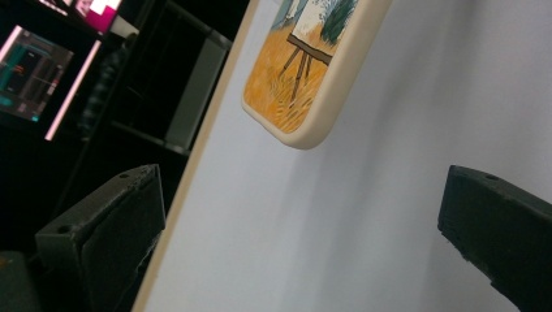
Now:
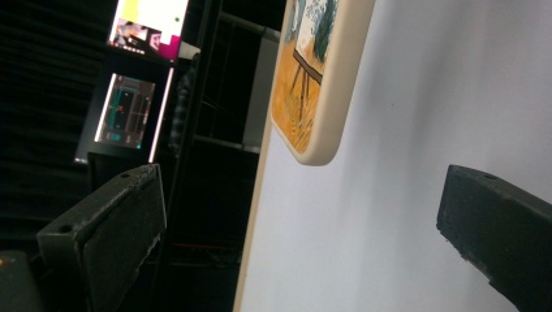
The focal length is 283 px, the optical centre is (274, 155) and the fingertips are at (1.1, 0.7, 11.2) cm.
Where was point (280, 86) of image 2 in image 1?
[262, 70]
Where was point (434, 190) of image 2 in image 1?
[390, 195]
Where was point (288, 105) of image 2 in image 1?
[274, 88]
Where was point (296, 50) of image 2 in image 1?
[292, 34]
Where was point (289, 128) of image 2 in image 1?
[273, 109]
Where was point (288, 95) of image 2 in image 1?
[275, 78]
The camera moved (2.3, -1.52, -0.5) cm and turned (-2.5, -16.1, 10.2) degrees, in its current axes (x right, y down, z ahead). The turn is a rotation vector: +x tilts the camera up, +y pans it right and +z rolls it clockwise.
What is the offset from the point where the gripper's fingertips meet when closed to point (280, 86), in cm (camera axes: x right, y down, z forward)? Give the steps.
In image 1: (262, 70)
Lens distortion: small
With the camera's turn undone = (262, 70) rotated by (2.5, 16.1, -10.2) degrees = (326, 51)
Disparity in x = 326 - 280 = 46 px
Pixels from centre = 326 - 274 = 52 px
Depth = (focal length · move right - pixels from centre · move ahead) / disparity = (283 · 2.3 - 52 · (-0.5)) / 46 = (650.9 - (-26)) / 46 = 676.9 / 46 = 14.7 cm
Right of the camera = (x - centre x) · depth / focal length = (280 - 274) · 14.7 / 283 = 0.3 cm
Down from the camera = (y - centre y) · depth / focal length = (86 - 155) · 14.7 / 283 = -3.6 cm
Offset = (right, down, depth) - fingertips = (0.3, -3.6, 14.7) - (1.1, 0.7, 11.2) = (-0.8, -4.3, 3.5) cm
Is that point where the fingertips would close? no
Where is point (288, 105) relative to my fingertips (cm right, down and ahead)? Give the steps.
In image 1: (274, 88)
Lens distortion: small
With the camera's turn undone = (274, 88) rotated by (2.5, 16.1, -10.2) degrees = (342, 66)
Disparity in x = 342 - 288 = 54 px
Pixels from centre = 342 - 274 = 68 px
Depth = (focal length · move right - pixels from centre · move ahead) / disparity = (283 · 2.3 - 68 · (-0.5)) / 54 = (650.9 - (-34)) / 54 = 684.9 / 54 = 12.7 cm
Right of the camera = (x - centre x) · depth / focal length = (288 - 274) · 12.7 / 283 = 0.6 cm
Down from the camera = (y - centre y) · depth / focal length = (105 - 155) · 12.7 / 283 = -2.2 cm
Offset = (right, down, depth) - fingertips = (0.6, -2.2, 12.7) - (1.1, 0.7, 11.2) = (-0.5, -2.9, 1.5) cm
Is that point where the fingertips would close? no
